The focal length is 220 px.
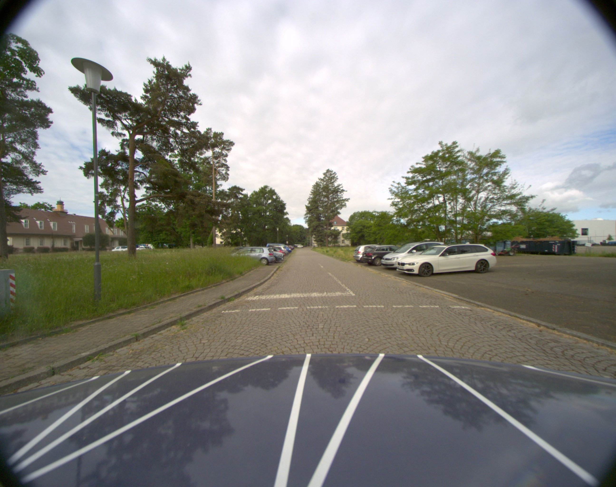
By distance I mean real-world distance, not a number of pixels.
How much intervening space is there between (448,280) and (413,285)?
1.79 meters

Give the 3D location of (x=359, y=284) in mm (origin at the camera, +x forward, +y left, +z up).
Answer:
(9188, -2147, -1622)

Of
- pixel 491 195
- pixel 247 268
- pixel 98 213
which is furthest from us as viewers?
pixel 98 213

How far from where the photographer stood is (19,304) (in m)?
3.96

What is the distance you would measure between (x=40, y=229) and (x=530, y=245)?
136 meters

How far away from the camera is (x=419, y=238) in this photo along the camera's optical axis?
20062 millimetres

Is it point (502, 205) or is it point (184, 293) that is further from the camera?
point (502, 205)

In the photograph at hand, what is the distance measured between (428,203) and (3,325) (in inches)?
855

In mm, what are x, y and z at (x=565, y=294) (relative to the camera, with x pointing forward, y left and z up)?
(6587, -7796, -1475)

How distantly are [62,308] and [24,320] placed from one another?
0.52 m

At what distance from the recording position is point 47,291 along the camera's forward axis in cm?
511

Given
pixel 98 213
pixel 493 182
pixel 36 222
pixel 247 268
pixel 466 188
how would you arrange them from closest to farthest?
1. pixel 247 268
2. pixel 493 182
3. pixel 466 188
4. pixel 98 213
5. pixel 36 222

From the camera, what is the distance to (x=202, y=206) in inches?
615

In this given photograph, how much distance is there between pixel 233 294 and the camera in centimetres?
736

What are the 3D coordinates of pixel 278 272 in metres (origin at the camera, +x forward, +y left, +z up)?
(13.47, 1.91, -1.68)

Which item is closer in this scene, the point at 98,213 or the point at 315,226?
the point at 98,213

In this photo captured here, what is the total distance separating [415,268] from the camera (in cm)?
988

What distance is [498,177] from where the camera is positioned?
1815cm

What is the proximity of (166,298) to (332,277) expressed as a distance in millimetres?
7092

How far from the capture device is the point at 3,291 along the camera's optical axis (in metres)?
3.71

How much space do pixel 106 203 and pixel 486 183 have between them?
73.8 m

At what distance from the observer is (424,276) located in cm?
998

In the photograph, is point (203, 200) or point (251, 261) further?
point (203, 200)
